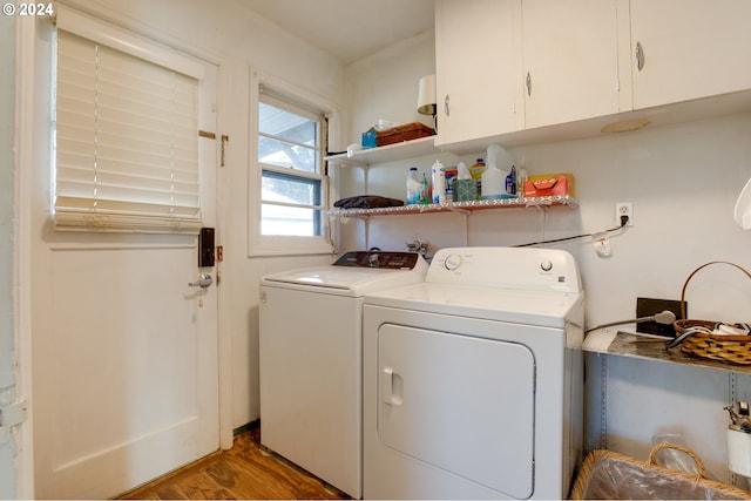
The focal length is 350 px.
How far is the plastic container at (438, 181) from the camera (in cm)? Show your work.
Edge pixels: (438, 159), (438, 204)
Actual span ≈ 25.5 cm
Span in the image = 204 - 159 = 45 px
Distance = focal length · actual span / span in the image = 350 · 25.5 / 45 = 198.3 cm
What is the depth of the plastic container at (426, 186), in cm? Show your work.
Edge pixels: (425, 173), (425, 204)
Actual span ≈ 19.2 cm
Span in the image = 204 - 173 = 31 px
Distance = focal length · actual span / span in the image = 350 · 19.2 / 31 = 216.8 cm
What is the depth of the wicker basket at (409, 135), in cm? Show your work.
Edge pixels: (375, 141), (434, 128)
Actual span ≈ 36.0 cm
Span in the image = √((434 - 375)² + (141 - 128)²) = 60 px
Distance = focal length · actual span / span in the image = 350 · 36.0 / 60 = 210.0 cm
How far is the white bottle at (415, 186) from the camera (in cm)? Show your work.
Edge pixels: (414, 167), (413, 205)
Actual span ≈ 23.5 cm
Span in the image = √((414 - 413)² + (205 - 167)²) = 38 px
Distance = focal length · actual span / span in the image = 350 · 23.5 / 38 = 216.4 cm
